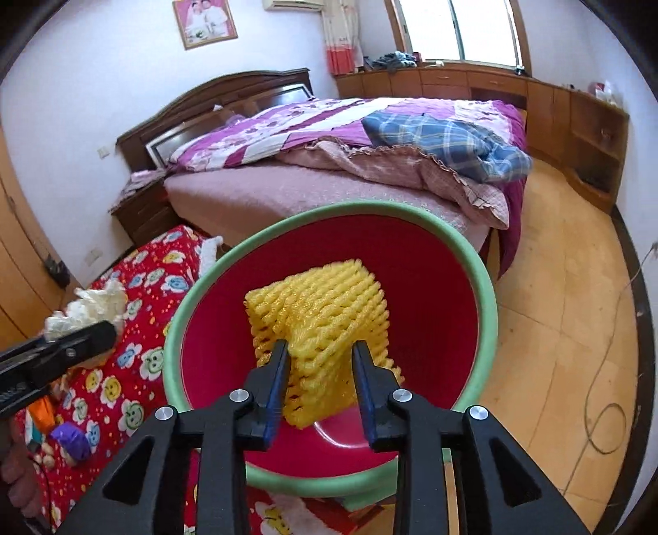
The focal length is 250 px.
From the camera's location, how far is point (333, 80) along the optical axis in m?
2.486

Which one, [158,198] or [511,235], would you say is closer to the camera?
[511,235]

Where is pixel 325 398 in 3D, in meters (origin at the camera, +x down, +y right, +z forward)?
(0.057, 0.001, 0.115)

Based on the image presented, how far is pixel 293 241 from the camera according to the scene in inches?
10.27

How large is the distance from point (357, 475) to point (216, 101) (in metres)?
2.504

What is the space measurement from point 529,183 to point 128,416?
210.9 cm

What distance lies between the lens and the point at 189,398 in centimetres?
14.2

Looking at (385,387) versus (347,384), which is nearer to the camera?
(385,387)

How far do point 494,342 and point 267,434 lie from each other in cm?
12.6

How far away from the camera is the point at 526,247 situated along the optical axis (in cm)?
88.6

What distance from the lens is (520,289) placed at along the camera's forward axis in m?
0.755

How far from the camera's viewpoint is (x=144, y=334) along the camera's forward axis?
0.215 m

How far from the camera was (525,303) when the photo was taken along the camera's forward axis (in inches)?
27.91

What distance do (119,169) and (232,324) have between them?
2.092m

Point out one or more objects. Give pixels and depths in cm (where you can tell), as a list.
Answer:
- purple wrapper (72, 443)
- yellow foam net (321, 301)
- bed (288, 194): 64.9 cm
- cable (609, 412)
- paper wad (95, 305)

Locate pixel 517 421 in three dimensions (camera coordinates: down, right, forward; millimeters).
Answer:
(382, 530, 460)

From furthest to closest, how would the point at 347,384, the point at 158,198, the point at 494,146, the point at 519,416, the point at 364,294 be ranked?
the point at 158,198 > the point at 519,416 > the point at 494,146 > the point at 364,294 > the point at 347,384

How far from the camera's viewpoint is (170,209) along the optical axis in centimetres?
154.8
